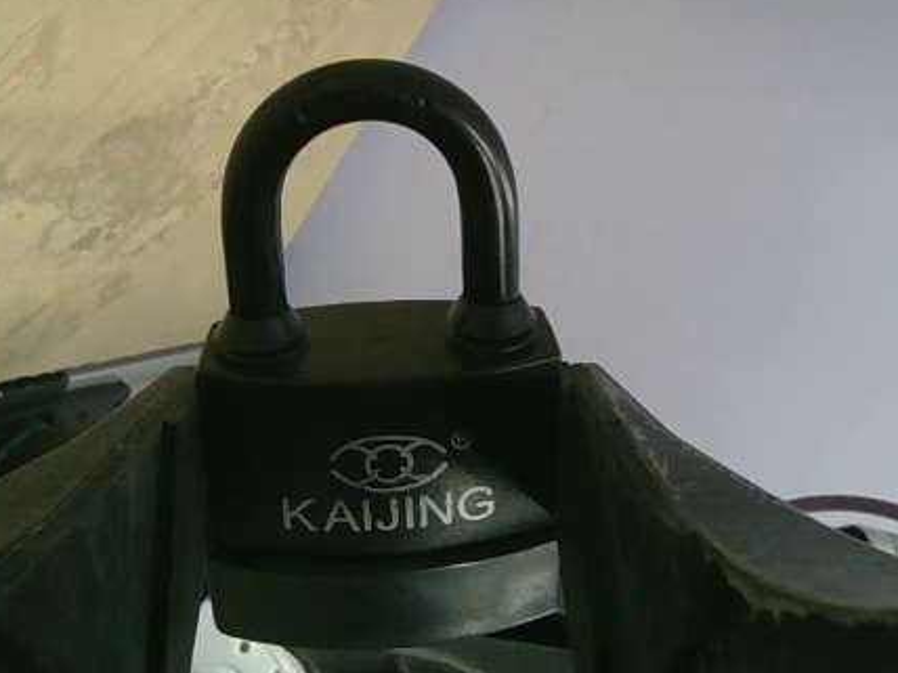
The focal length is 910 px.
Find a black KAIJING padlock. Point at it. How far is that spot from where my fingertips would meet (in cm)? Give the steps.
Where the fingertips would meet: at (393, 381), depth ≈ 14.8 cm
Black KAIJING padlock: at (374, 403), depth ≈ 12.0 cm
Forward = object depth - fingertip depth = 12.0 - 14.8 = -2.8 cm
Right of the fingertips ≈ -0.1 cm
Down from the fingertips ≈ -0.2 cm
Distance = √(forward² + right² + down²) = √((-2.8)² + (-0.1)² + (-0.2)²) = 2.8 cm
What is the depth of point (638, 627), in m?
0.09
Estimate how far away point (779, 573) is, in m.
0.06
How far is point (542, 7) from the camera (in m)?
0.75
